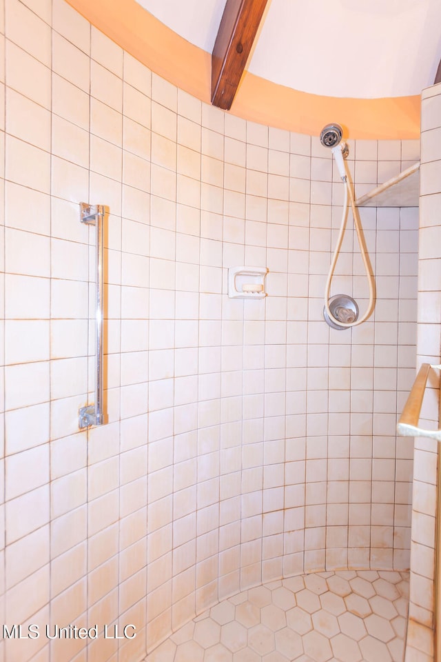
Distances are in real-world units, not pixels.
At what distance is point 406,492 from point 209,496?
1.14m

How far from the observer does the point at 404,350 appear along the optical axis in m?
1.74

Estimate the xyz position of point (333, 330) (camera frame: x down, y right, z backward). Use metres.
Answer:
(0.00, 0.63, -1.73)

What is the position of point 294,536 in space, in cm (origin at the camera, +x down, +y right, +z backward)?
(114, 41, -174)

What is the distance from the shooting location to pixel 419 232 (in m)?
1.13

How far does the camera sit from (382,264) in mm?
1729

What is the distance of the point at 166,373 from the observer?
4.48 feet

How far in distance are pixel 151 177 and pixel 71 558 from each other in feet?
4.65

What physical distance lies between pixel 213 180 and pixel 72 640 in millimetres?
1854

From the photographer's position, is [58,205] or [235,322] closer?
[58,205]

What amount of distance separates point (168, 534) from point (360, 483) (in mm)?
1103

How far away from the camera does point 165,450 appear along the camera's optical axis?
137cm

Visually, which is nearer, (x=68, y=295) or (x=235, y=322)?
(x=68, y=295)

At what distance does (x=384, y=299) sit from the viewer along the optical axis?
5.69 feet

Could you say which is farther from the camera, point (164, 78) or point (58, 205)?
point (164, 78)

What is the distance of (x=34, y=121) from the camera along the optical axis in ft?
2.97

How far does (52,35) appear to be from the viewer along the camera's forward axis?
935 millimetres

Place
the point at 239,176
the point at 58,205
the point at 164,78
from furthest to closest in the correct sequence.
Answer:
the point at 239,176 → the point at 164,78 → the point at 58,205

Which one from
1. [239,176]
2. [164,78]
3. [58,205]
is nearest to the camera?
[58,205]

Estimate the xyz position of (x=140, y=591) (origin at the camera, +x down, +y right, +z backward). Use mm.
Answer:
(1069, -330, -1285)

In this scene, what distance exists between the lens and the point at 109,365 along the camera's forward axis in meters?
1.17

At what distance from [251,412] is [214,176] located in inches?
46.5

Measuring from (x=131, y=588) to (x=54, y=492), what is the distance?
1.98ft
